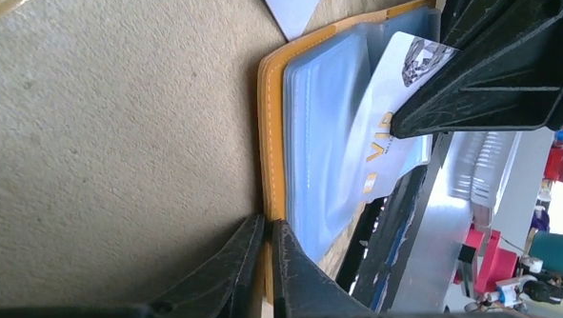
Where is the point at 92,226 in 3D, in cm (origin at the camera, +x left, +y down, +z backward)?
(4.3, 1.5, -9.5)

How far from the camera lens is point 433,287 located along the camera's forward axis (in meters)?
0.557

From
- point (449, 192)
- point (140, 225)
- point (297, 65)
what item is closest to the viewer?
point (140, 225)

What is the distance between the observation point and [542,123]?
202 millimetres

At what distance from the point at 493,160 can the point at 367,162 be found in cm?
49.2

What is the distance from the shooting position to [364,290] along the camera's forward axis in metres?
0.282

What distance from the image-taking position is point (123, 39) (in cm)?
9.0

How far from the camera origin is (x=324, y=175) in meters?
0.163

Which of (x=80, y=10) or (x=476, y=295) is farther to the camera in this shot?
(x=476, y=295)

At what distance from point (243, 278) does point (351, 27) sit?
0.399 feet

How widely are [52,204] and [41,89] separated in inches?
0.94

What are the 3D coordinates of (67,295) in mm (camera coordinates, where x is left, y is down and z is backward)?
(49, 31, -93)

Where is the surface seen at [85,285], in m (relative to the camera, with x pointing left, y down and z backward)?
(0.046, 0.030, -0.097)

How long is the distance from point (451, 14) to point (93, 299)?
0.314m

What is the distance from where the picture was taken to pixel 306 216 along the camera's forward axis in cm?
15.9

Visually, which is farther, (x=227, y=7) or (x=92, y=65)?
(x=227, y=7)

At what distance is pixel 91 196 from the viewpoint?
93 mm

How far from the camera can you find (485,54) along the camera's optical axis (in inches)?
6.94

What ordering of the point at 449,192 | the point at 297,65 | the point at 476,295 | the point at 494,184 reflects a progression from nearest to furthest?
the point at 297,65
the point at 449,192
the point at 494,184
the point at 476,295

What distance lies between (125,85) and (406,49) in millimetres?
122

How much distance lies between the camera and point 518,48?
0.181m

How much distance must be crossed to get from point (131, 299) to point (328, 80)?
94mm

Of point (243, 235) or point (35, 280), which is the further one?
point (243, 235)
